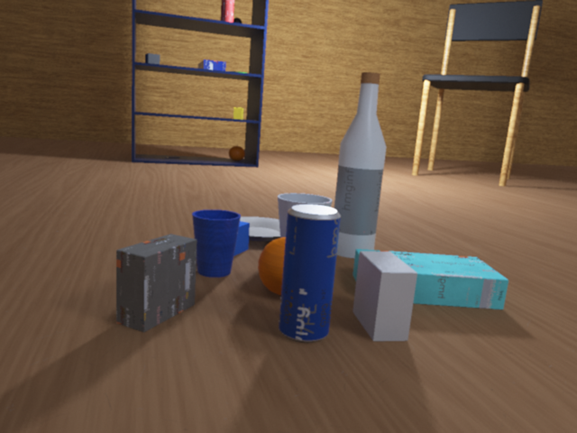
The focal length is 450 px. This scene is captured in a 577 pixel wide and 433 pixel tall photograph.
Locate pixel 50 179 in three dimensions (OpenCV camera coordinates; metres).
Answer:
(-0.688, -0.108, 1.298)

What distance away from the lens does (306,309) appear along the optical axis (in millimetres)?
447

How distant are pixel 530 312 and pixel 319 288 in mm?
319

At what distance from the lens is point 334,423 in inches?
13.40

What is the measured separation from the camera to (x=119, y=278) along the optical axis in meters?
0.455

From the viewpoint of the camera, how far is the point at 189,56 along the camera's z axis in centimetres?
276.2

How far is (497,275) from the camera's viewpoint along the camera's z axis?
1.942ft

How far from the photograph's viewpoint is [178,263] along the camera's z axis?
48.6 cm

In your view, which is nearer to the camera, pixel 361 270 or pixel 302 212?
pixel 302 212

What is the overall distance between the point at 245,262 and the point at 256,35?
1563 millimetres

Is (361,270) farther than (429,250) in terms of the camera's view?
No

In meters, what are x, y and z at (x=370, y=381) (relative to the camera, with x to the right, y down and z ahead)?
(0.072, 0.145, 0.400)

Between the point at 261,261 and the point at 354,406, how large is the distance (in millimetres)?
238

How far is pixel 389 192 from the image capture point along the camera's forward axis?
5.047 feet

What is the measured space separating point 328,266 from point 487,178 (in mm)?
2089

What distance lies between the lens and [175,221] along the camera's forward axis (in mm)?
916

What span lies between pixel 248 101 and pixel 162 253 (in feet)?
5.841

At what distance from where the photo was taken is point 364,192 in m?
0.737

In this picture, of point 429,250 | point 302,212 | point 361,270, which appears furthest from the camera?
point 429,250

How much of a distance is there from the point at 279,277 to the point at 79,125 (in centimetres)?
252.8

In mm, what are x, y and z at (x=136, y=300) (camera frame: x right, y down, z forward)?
(-152, 84, 450)

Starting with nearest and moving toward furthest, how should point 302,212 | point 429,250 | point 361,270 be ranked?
point 302,212 < point 361,270 < point 429,250
